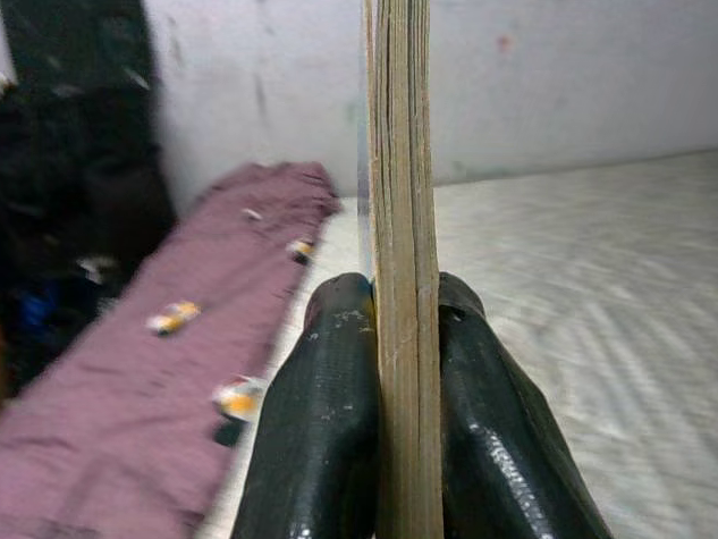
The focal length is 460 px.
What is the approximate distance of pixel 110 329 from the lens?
935 mm

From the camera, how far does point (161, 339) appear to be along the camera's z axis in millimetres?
854

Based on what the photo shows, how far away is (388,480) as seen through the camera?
0.06 meters

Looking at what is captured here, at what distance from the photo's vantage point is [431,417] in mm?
63

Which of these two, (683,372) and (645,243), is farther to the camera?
(645,243)

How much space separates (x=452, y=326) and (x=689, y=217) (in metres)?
1.15

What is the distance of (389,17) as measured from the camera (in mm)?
71

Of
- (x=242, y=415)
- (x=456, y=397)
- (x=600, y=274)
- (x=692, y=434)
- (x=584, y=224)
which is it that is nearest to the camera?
(x=456, y=397)

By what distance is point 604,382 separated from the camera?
1.978 ft

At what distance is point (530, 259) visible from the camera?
3.039 ft

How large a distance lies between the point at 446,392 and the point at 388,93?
46 mm

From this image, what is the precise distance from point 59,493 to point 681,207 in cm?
126.2

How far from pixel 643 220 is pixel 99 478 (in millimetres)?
1099

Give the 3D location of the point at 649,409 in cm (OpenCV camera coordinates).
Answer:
(35.1, 16.9, 55.2)

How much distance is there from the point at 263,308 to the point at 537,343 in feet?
1.62

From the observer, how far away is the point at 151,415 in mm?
658

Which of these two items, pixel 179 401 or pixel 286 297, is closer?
pixel 179 401

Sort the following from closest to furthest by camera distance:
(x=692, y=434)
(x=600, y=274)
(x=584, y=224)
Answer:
(x=692, y=434)
(x=600, y=274)
(x=584, y=224)

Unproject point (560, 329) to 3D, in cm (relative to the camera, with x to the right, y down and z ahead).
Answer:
(31.5, 9.4, 71.5)

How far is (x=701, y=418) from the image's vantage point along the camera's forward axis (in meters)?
0.53

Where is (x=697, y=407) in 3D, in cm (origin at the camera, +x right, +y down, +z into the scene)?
(40.1, 16.4, 54.3)

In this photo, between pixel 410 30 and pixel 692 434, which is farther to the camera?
pixel 692 434

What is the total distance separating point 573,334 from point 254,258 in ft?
2.31
